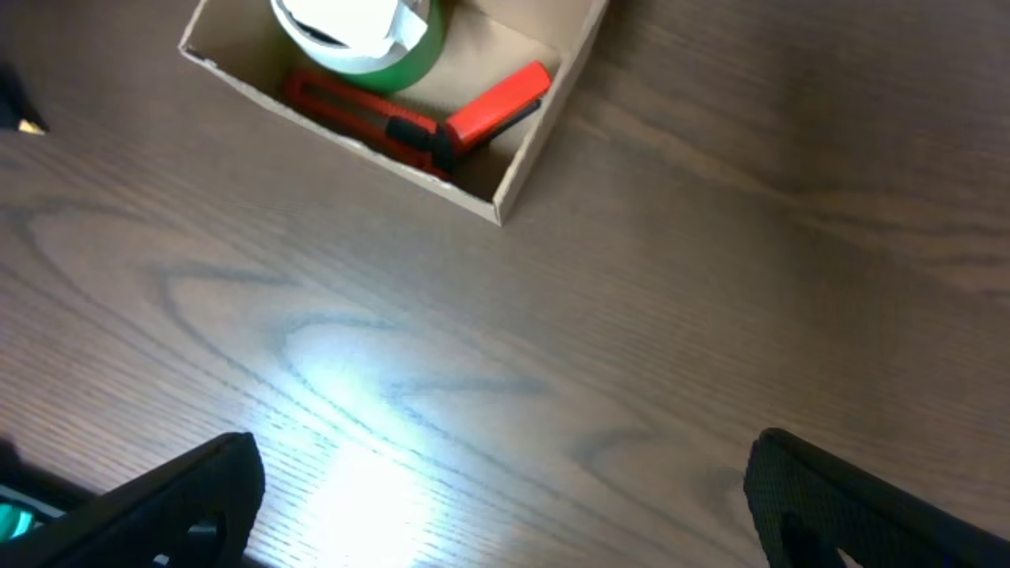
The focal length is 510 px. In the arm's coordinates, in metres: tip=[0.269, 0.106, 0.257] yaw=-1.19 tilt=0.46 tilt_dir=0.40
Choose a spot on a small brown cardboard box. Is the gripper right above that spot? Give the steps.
Small brown cardboard box: pixel (502, 32)
Spot straight below the gripper: (506, 342)
Gap right in the picture ≈ -0.003 m
Gap up in the picture ≈ 0.220 m
Picture right, in the arm's axes = (cos(yaw), sin(yaw)) = (cos(-1.19), sin(-1.19)) = (0.372, -0.928)
Picture up, in the arm's axes = (-sin(yaw), cos(yaw)) = (0.928, 0.372)
Move = gap right × picture right + gap up × picture up = -0.003 × (0.372, -0.928) + 0.220 × (0.928, 0.372) = (0.203, 0.085) m
Target = tip + move = (0.269, 0.106) + (0.203, 0.085) = (0.472, 0.191) m
Distance to move = √(0.203² + 0.085²) = 0.220 m
Lined up (within 0.02 m)? 0.220 ≥ 0.02, so no
